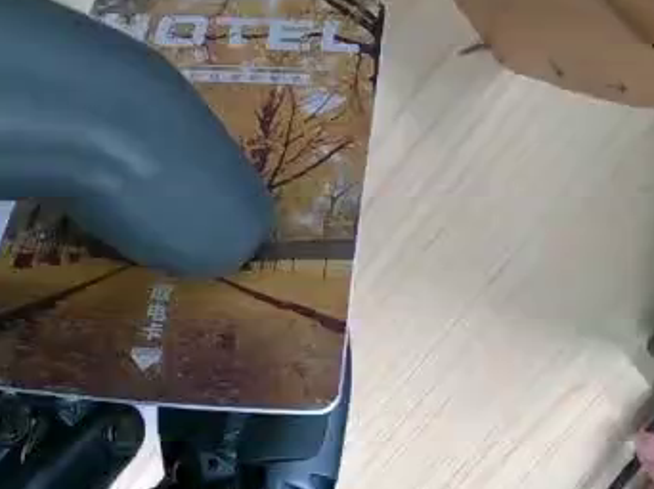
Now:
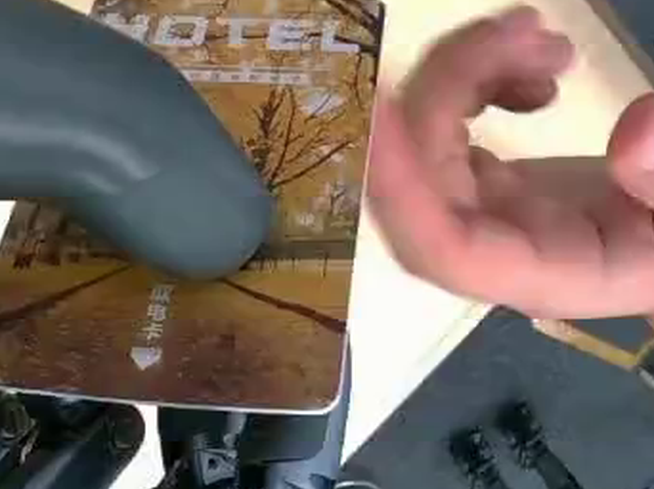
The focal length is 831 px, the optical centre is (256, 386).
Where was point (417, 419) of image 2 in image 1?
out of view
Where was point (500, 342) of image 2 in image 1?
out of view
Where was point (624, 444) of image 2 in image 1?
out of view
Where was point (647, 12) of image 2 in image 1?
out of view
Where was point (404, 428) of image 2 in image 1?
out of view
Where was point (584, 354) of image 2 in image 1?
out of view
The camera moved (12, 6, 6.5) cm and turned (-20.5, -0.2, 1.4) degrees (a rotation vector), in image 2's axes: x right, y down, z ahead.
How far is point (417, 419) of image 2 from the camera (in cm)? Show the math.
In image 1: out of view, so can't triangulate
Depth ≈ 211.2 cm
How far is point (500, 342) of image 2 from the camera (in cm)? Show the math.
In image 1: out of view, so can't triangulate
Depth ≈ 206.1 cm
